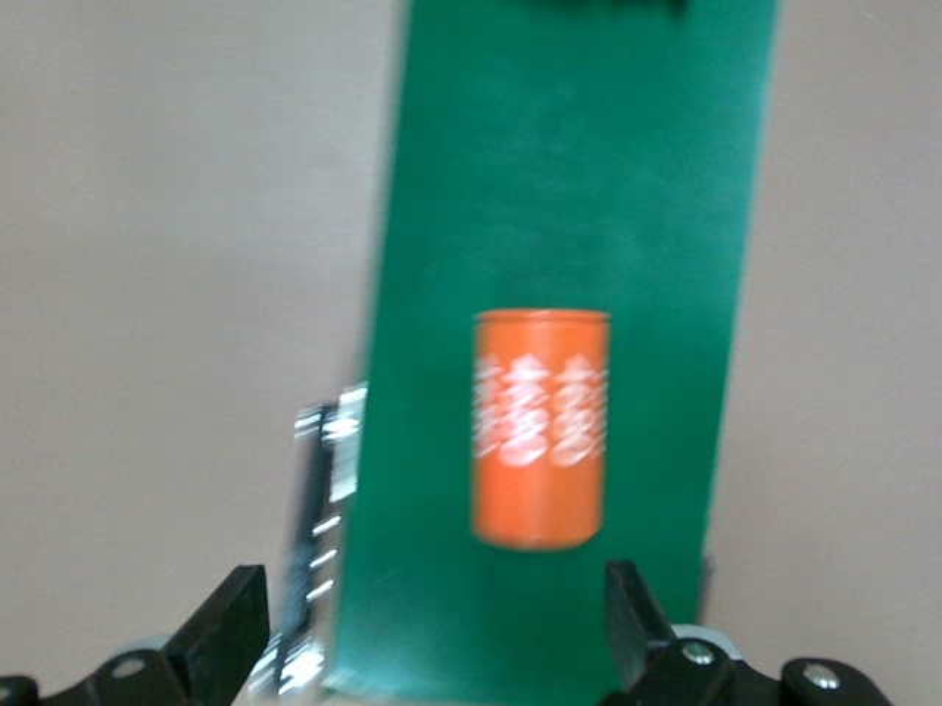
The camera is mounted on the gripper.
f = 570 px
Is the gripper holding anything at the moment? No, its jaws are open and nothing is between their tips.
vertical offset, wrist-cam image, gripper line to the orange cylinder seen at column 539, row 425
(in mm) Roughly is fine. up by 33 mm
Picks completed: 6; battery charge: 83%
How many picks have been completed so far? 6 picks
The orange cylinder seen at column 539, row 425: how far in front of the fingers, along the direction the hand points in mm? Roughly is fine. 54 mm
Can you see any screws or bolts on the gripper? Yes, you can.
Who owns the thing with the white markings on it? Can't tell from the photo.
How far to the left or right of where the gripper is pointing is the orange cylinder seen at column 539, row 425 in mm? Roughly is fine. right by 34 mm
